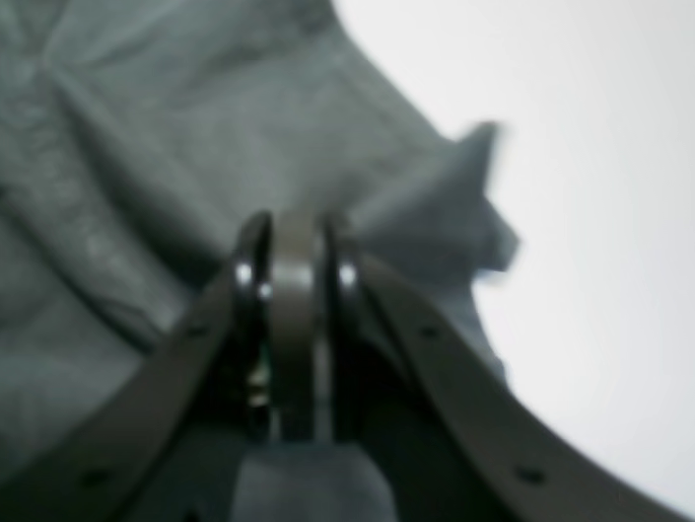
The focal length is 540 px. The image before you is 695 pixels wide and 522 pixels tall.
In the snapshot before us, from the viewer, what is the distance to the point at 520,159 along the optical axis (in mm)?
234

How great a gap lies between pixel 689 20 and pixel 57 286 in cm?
34.7

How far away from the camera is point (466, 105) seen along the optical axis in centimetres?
22.2

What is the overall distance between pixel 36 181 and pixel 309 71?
3.64 inches

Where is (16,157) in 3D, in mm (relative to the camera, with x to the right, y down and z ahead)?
(-85, -27, 134)

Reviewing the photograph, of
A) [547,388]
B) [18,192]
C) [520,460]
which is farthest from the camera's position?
[547,388]

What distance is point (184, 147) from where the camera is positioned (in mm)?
158

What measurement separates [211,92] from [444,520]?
13.9cm

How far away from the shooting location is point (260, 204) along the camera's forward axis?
0.166 meters

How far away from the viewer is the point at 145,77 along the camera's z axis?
0.508 ft

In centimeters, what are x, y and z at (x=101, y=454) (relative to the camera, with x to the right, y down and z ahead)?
(-2.8, 2.2, 5.7)

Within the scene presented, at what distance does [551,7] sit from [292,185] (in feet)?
0.534

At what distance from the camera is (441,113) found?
214 mm

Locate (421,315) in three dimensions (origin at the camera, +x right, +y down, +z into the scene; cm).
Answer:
(1.2, 0.9, 8.8)

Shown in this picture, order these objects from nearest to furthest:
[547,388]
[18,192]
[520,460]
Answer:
[520,460] → [18,192] → [547,388]

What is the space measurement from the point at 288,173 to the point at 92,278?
0.223ft

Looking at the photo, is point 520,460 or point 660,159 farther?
point 660,159

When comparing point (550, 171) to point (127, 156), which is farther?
point (550, 171)

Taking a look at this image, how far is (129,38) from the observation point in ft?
0.506

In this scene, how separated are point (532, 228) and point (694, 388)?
0.132 meters

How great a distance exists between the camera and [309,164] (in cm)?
17.8

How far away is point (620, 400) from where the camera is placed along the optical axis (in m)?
0.250

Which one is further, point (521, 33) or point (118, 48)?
point (521, 33)
